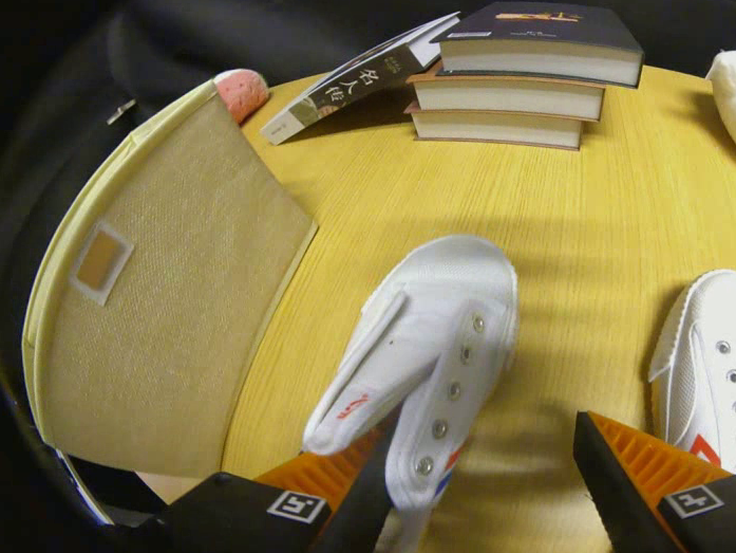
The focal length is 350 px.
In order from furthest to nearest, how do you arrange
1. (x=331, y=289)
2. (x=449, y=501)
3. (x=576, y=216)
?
1. (x=331, y=289)
2. (x=576, y=216)
3. (x=449, y=501)

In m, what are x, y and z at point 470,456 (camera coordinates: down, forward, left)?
(0.118, 0.167, -0.050)

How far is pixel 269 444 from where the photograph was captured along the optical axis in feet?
0.752

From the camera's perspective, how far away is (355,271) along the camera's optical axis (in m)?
0.275

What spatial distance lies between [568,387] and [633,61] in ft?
0.912

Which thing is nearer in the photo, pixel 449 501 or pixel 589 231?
pixel 449 501

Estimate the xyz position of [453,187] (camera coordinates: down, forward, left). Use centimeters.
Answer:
(-8.8, 28.4, -7.0)

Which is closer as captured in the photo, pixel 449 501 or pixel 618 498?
pixel 618 498

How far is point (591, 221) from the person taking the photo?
21.0cm

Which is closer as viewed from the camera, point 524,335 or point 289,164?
point 524,335

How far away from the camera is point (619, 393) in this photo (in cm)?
14.3

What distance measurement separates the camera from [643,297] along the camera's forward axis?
164 mm

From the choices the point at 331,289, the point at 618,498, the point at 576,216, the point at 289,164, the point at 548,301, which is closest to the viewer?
the point at 618,498

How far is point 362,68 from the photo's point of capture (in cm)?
28.4

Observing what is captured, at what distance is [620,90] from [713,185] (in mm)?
212

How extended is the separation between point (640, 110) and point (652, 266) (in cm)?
25.0

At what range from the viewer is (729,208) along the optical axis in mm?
158

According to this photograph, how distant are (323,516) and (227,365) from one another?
206 millimetres

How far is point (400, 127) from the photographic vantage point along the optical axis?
0.369 m

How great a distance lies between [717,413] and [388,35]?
794 millimetres

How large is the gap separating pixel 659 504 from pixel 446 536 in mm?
151

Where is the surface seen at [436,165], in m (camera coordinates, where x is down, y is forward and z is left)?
(-0.121, 0.309, -0.059)

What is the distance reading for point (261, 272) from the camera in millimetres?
272
